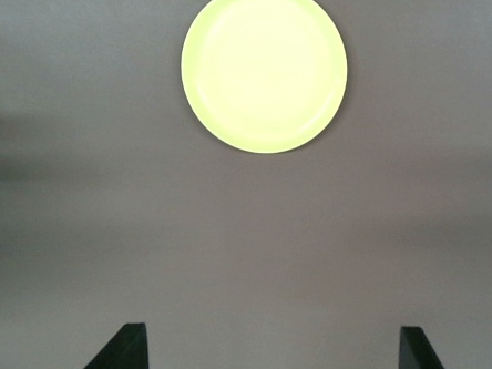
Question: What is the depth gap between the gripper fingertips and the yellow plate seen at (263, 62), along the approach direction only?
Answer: 0.347 metres.

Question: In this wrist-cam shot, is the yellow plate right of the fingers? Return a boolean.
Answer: False

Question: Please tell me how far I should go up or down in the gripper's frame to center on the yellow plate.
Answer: Up: 0.156 metres.

